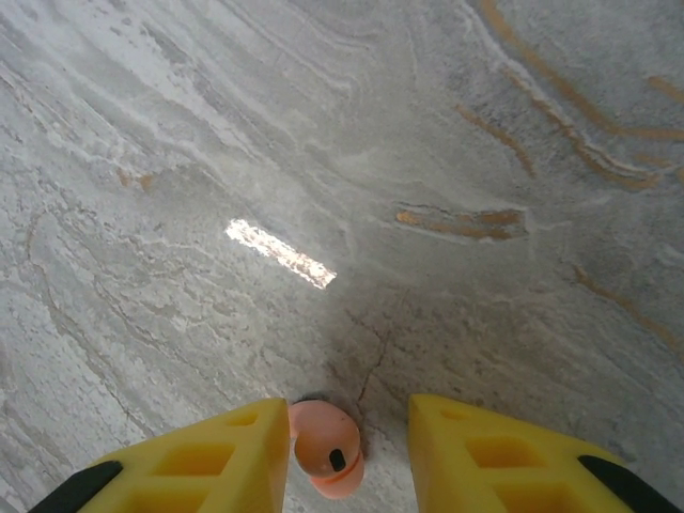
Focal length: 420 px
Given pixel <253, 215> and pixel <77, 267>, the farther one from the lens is pixel <77, 267>.
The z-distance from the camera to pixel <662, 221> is seven centimetres.
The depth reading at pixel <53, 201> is twelve centimetres.
